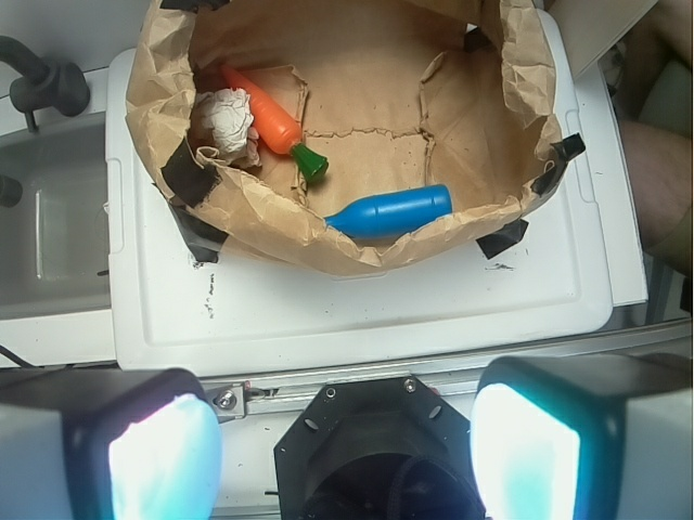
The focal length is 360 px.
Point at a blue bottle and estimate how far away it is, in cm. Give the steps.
Pixel: (388, 216)
Endpoints: (385, 194), (393, 236)
Size in pixels = √((393 - 385)² + (236 - 194)²) = 43 px
Real size ≈ 3.2 cm
Depth = focal length · real size / size in pixels = 360 · 3.2 / 43 = 26.8 cm
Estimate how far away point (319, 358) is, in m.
0.295
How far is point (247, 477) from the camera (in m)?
0.290
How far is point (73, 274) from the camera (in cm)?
32.0
